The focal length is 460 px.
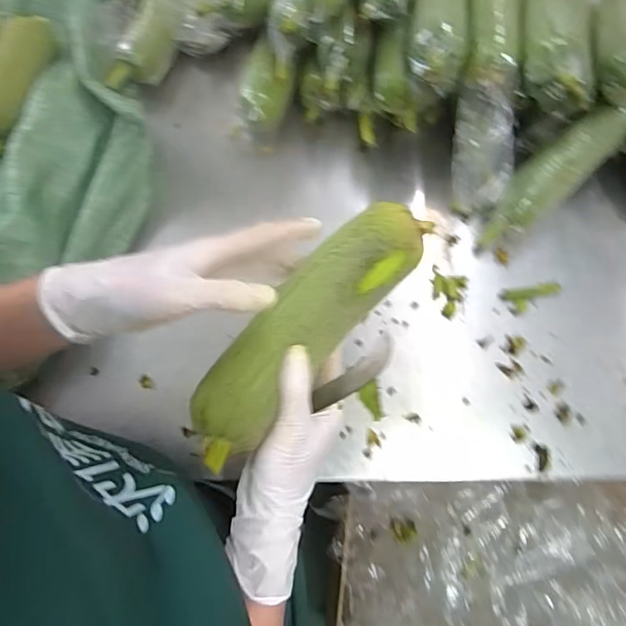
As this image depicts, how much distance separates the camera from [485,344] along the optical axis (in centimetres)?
50.5

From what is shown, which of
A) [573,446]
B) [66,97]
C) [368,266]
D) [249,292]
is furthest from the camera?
[66,97]

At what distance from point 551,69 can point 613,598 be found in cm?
63.9

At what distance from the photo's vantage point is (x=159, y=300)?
28.9 centimetres

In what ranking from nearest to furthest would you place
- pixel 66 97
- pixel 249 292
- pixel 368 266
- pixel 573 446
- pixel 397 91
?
pixel 249 292 < pixel 368 266 < pixel 573 446 < pixel 397 91 < pixel 66 97

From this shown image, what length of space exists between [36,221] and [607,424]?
2.084 ft

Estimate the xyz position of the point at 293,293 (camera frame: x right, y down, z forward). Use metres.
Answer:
(-0.012, -0.015, 0.325)

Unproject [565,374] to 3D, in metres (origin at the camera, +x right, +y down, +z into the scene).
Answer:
(0.277, 0.065, 0.491)

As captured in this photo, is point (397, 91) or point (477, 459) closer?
point (477, 459)

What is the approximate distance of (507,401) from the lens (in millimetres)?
485

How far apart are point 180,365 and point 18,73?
43.2cm

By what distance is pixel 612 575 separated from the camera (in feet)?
2.028

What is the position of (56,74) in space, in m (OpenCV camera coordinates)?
(-0.322, -0.305, 0.594)

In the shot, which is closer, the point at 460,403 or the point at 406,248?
the point at 406,248

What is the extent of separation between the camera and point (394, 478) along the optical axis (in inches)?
18.50

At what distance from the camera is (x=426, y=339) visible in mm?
511

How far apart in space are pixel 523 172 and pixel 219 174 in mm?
386

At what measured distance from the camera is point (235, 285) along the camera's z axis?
29.5 cm

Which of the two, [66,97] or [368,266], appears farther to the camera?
[66,97]

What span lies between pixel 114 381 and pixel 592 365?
1.677 feet

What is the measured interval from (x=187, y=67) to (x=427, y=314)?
512mm

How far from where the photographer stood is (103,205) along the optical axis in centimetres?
54.1

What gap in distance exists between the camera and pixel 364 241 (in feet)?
1.071
